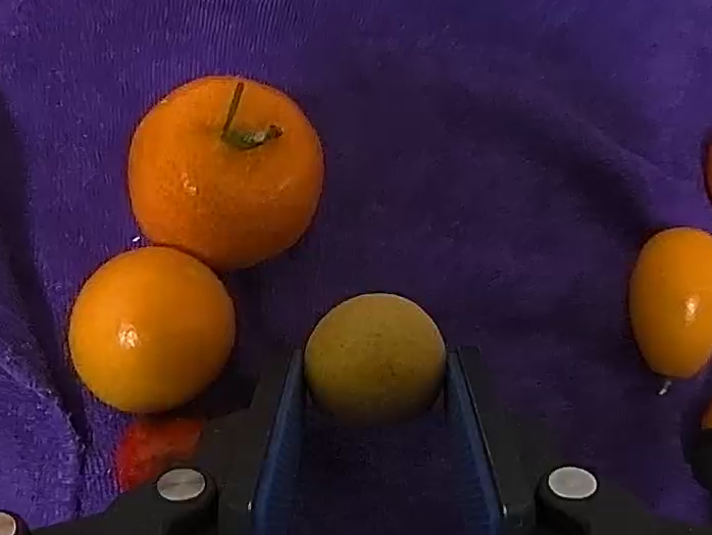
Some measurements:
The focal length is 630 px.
Prompt: If the dull yellow-green round fruit located at (374,358) and the small red fruit located at (155,447) swapped places, would the dull yellow-green round fruit located at (374,358) end up farther left in the picture?
Response: yes

Prompt: Should a rope on the purple towel located at (487,67) be pulled rightwards to centre it in the frame?
Response: no

Prompt: Which way should I push the dull yellow-green round fruit located at (374,358) to get it closer to the stemmed mandarin located at (226,169): left or right, from the camera's view?
Response: left

